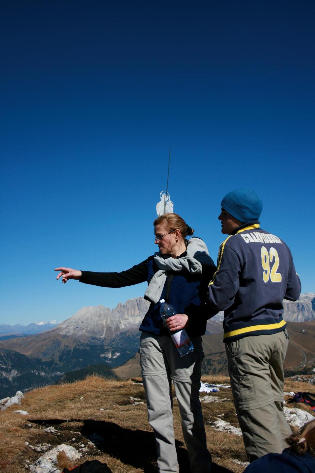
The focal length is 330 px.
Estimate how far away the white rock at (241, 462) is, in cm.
571.5
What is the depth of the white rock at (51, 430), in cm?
703.9
